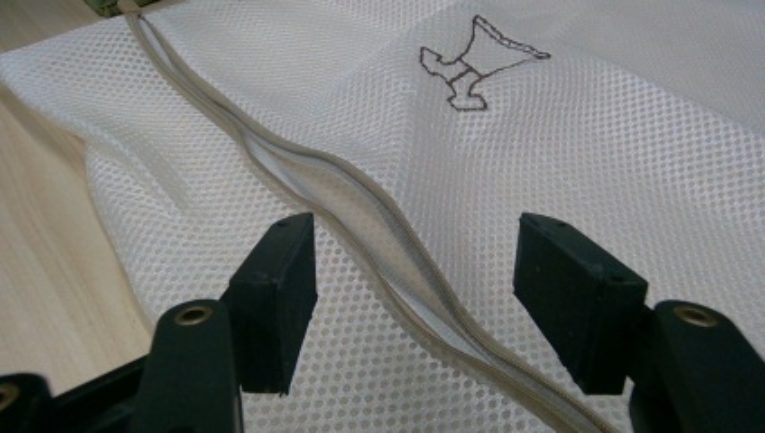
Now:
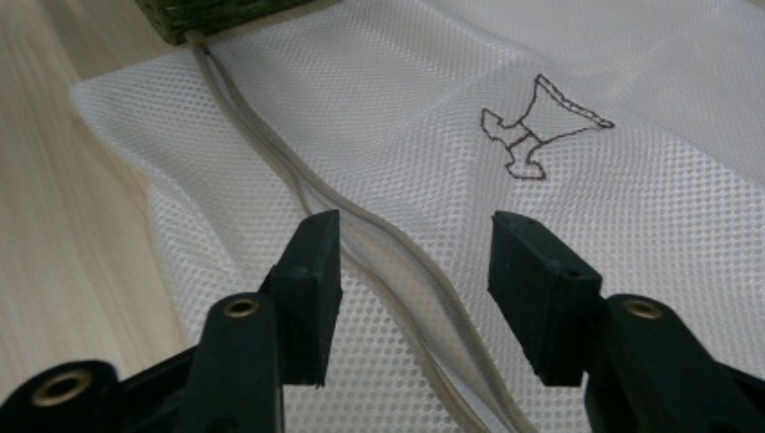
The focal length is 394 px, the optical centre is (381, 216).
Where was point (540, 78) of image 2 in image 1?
[478, 18]
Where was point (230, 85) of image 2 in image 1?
[167, 49]
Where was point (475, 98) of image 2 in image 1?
[414, 39]
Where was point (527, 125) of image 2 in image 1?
[467, 61]
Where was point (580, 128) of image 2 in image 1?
[518, 61]
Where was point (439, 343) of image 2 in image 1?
[389, 264]
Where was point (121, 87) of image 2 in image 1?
[50, 55]
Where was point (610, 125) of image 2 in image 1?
[547, 55]
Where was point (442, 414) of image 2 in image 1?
[396, 328]
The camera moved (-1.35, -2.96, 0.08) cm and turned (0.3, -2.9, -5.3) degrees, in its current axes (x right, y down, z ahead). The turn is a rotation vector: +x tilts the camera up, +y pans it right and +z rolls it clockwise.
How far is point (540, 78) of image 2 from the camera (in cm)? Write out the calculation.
Same point in image 1: (478, 18)
Lens distortion: small
With the camera's turn undone = (478, 18) rotated by (-0.3, 2.9, 5.3) degrees = (517, 28)
Parallax in y = 28 − 78 = -50 px
Pixels from centre = 28 − 216 = -188 px
Depth = (focal length × move down − pixels from centre × move ahead) / parallax = (394 × (-2.96) − (-188) × 0.08) / (-50) = (-1166.24 − (-15.04)) / (-50) = -1151.2 / (-50) = 23.0 cm
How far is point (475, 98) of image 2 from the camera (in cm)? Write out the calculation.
Same point in image 1: (414, 39)
Lens distortion: small
With the camera's turn undone = (414, 39) rotated by (-0.3, 2.9, 5.3) degrees = (450, 45)
Parallax in y = 45 − 98 = -53 px
Pixels from centre = 45 − 216 = -171 px
Depth = (focal length × move down − pixels from centre × move ahead) / parallax = (394 × (-2.96) − (-171) × 0.08) / (-53) = (-1166.24 − (-13.68)) / (-53) = -1152.56 / (-53) = 21.7 cm
